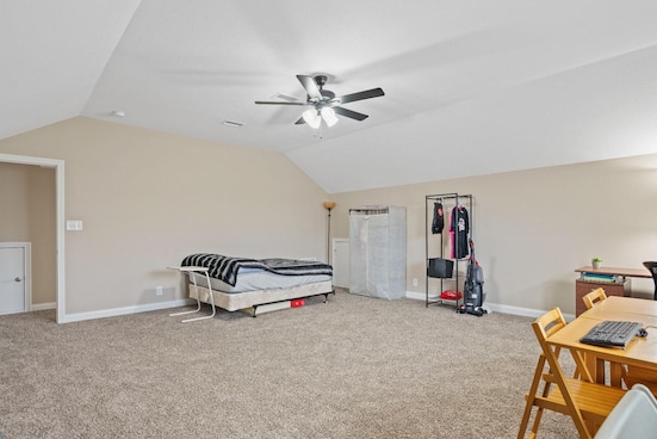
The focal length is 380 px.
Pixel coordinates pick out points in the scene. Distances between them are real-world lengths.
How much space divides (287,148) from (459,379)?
4.93m

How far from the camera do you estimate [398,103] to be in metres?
4.51

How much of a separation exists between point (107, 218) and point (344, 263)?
430 centimetres

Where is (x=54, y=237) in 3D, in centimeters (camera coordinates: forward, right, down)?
(554, -413, 28)

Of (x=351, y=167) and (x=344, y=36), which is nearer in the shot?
(x=344, y=36)

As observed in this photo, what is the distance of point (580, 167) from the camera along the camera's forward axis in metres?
4.91

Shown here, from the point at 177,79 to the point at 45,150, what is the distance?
7.53ft

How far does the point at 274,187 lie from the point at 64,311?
12.4 feet

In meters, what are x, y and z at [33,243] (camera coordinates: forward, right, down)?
(5.38, -4.32, 0.36)

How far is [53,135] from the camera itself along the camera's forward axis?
4.66 meters

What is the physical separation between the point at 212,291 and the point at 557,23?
4.58m

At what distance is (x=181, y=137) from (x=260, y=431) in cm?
475

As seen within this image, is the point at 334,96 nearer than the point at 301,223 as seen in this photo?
Yes

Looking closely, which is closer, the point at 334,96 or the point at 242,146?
the point at 334,96

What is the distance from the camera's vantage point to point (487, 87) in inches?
158

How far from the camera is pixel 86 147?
4.89 meters

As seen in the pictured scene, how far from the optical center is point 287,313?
206 inches

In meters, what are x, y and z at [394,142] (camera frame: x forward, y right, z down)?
(5.75, 0.98, -1.15)

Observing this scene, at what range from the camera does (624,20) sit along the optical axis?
2.76 metres

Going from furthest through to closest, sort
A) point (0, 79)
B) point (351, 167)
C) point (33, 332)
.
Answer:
point (351, 167)
point (33, 332)
point (0, 79)

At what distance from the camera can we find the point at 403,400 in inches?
102

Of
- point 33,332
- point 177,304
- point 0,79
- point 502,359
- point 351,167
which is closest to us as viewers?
point 0,79

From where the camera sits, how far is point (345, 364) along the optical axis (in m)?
3.30
